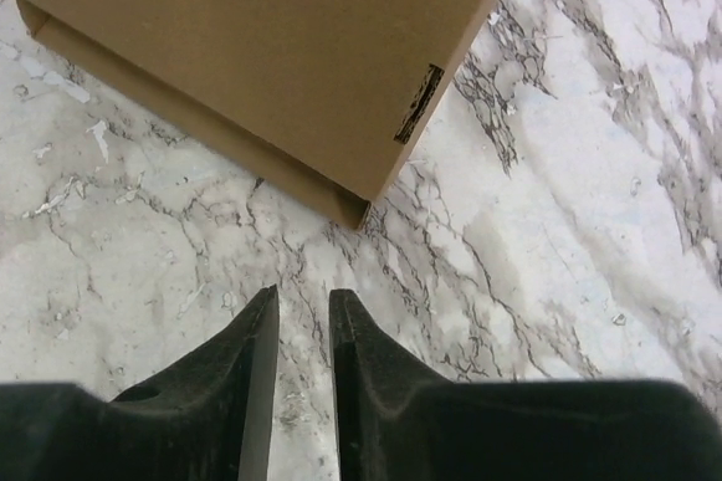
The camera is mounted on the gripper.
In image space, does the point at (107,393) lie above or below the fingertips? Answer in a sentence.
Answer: In the picture, the point at (107,393) is below the fingertips.
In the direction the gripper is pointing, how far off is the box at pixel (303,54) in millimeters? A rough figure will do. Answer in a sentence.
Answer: Along the tool axis, the box at pixel (303,54) sits beyond the tool tip by 63 millimeters.
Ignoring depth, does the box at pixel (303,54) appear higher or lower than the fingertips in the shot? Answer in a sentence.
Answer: The box at pixel (303,54) is higher in the shot.
